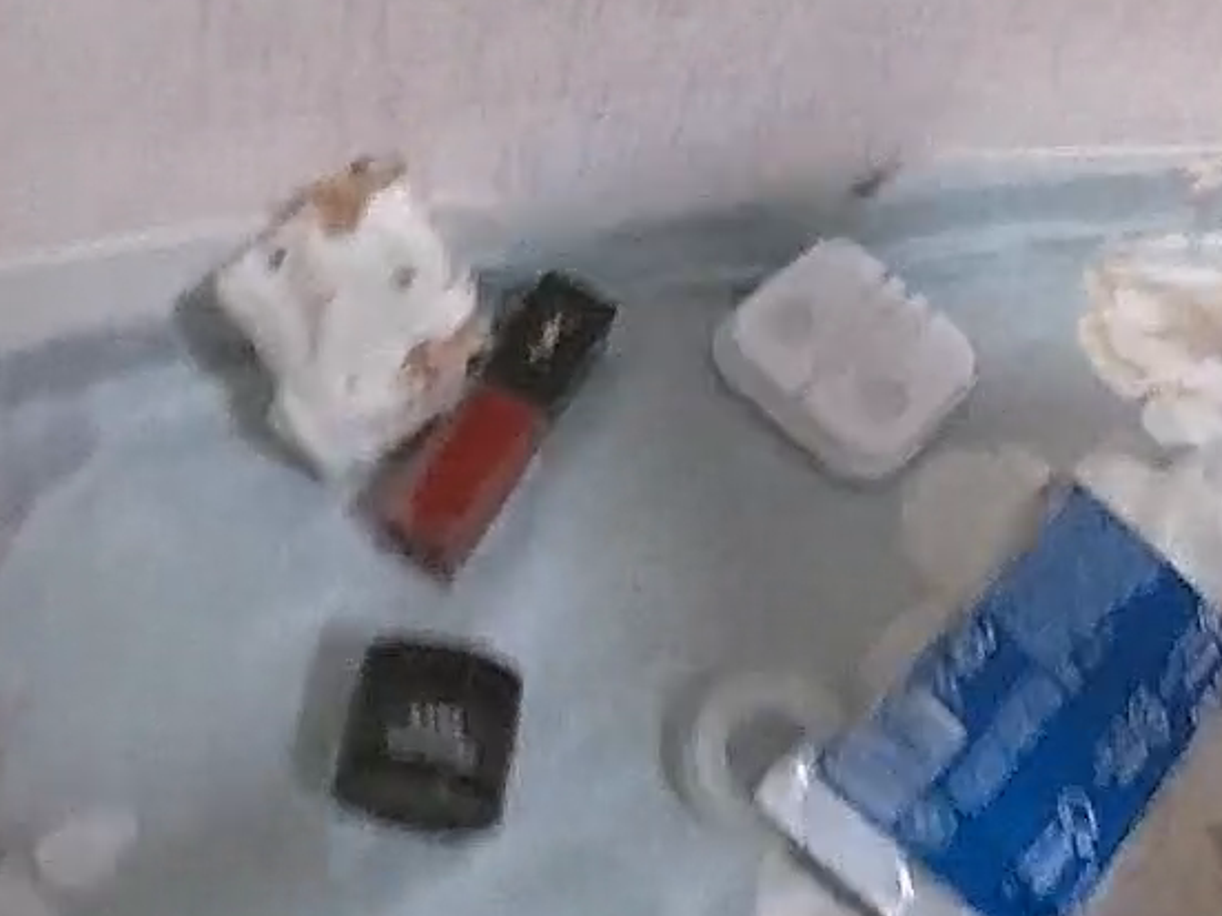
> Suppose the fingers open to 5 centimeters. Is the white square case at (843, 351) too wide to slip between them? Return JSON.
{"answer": true}
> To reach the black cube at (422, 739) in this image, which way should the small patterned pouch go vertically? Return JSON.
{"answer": "down"}
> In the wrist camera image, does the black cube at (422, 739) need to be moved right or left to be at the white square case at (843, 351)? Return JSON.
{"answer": "right"}
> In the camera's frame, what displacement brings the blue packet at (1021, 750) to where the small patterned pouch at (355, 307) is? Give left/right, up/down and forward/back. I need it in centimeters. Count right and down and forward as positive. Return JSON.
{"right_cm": -14.9, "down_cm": -9.7, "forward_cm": -4.2}
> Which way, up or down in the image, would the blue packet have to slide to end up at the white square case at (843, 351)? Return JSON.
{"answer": "up"}
